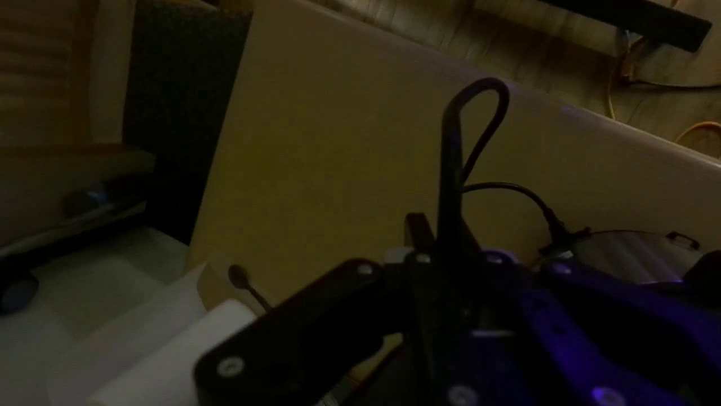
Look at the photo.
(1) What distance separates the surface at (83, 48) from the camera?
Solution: 102 cm
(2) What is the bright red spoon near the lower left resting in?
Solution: The spoon there is dark, not bright red.
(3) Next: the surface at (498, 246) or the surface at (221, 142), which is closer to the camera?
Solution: The surface at (498, 246)
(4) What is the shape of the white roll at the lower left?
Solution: Cylinder
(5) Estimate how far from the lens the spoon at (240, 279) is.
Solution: 73 cm
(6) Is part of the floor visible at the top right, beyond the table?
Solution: Yes, it is visible.
